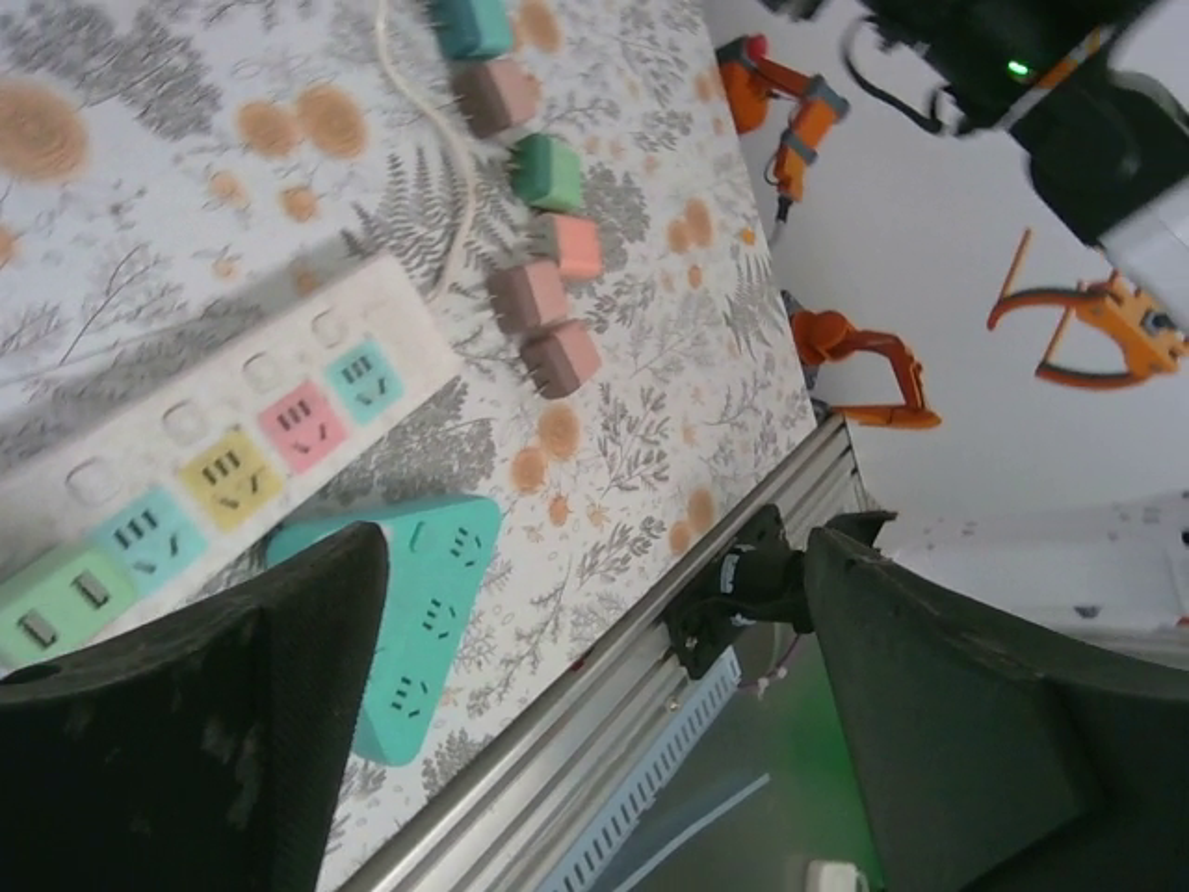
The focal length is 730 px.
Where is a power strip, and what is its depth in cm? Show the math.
Position in the image: (125, 515)
Endpoints: (157, 390), (248, 546)
Apparent size = √((248 - 157)² + (546 - 390)²) = 181 px
Actual size ≈ 7.7 cm
Depth = focal length · actual size / apparent size = 730 · 7.7 / 181 = 31.1 cm
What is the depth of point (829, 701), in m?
0.783
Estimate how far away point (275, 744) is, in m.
0.100
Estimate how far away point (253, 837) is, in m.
0.093
